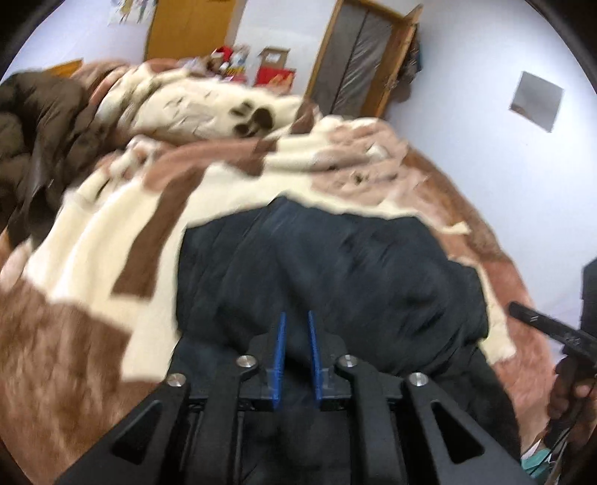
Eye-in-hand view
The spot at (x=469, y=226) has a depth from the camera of 56.0 cm.
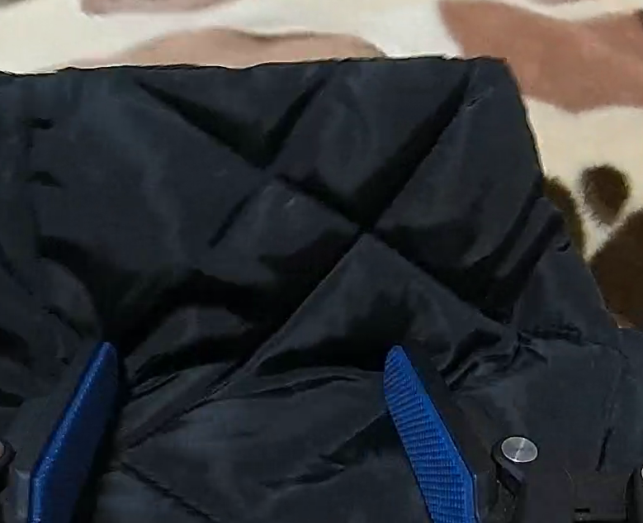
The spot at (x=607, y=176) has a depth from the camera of 22.1 cm.
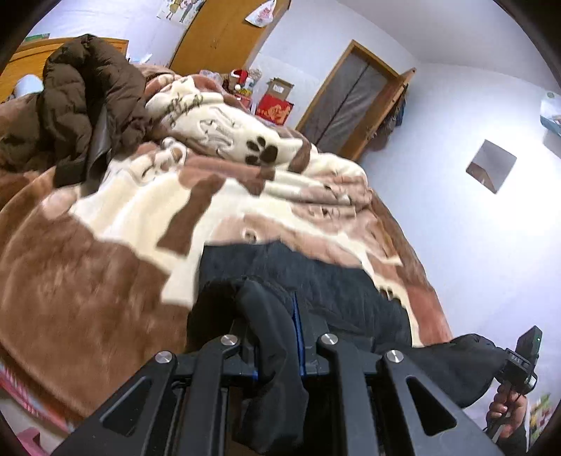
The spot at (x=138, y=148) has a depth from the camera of 51.9 cm.
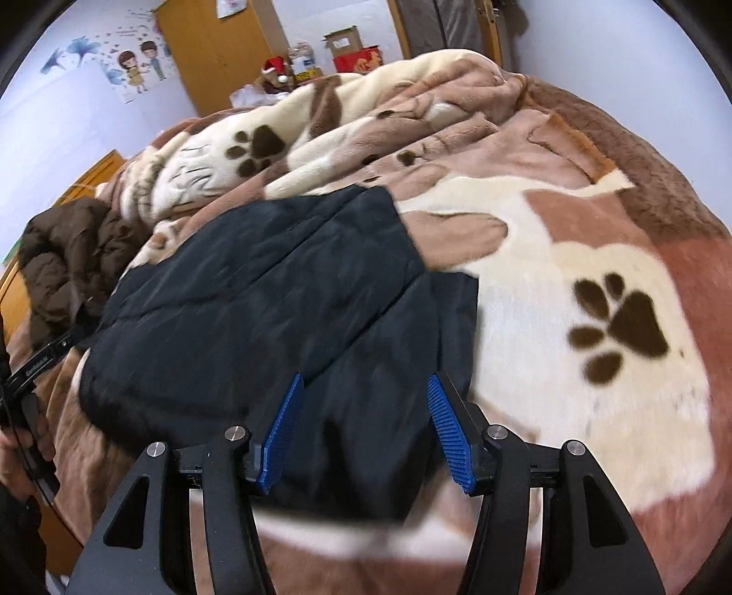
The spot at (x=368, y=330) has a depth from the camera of 17.1 cm.
